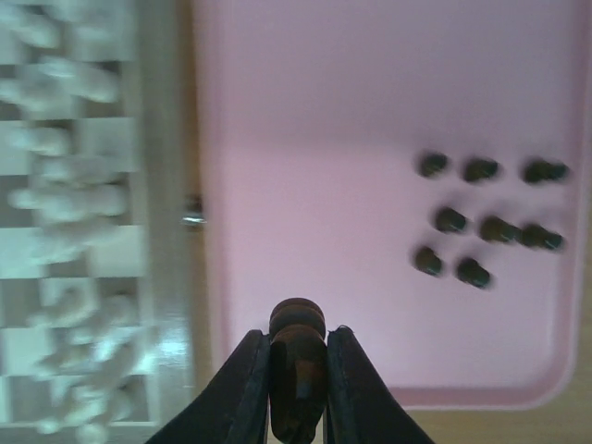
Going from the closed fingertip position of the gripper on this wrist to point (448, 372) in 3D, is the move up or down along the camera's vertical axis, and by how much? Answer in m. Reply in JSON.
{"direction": "down", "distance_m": 0.065}

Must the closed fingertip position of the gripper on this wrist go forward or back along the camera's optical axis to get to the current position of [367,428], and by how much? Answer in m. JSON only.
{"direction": "back", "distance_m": 0.044}

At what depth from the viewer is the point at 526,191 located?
22.0 centimetres

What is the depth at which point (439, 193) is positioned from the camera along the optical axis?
8.75 inches

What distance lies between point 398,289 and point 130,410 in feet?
0.606

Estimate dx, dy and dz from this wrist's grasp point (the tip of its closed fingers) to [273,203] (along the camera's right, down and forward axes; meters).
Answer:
(-0.015, -0.045, 0.131)

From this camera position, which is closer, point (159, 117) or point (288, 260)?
point (159, 117)

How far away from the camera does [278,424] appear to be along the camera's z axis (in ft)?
0.266

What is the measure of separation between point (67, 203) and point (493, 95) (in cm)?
24.7

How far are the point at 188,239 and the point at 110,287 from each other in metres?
0.055

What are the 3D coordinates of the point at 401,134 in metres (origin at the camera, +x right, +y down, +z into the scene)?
(0.064, -0.053, 0.219)

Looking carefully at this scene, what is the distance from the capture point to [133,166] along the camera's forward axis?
206 millimetres

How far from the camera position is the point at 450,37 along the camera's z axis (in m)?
0.212

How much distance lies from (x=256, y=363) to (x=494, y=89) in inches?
8.61

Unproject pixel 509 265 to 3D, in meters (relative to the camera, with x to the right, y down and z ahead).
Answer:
(0.133, 0.028, 0.225)

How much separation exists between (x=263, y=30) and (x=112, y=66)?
8.8cm

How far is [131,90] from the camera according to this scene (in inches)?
7.93

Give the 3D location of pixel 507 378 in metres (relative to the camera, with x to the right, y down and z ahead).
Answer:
(0.138, 0.103, 0.234)

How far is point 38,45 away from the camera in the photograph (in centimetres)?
19.9

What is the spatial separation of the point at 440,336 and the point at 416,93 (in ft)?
0.502

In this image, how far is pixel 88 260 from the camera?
0.698 ft

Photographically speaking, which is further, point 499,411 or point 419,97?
point 499,411

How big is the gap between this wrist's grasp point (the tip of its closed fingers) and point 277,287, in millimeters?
138

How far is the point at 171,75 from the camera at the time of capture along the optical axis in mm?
201
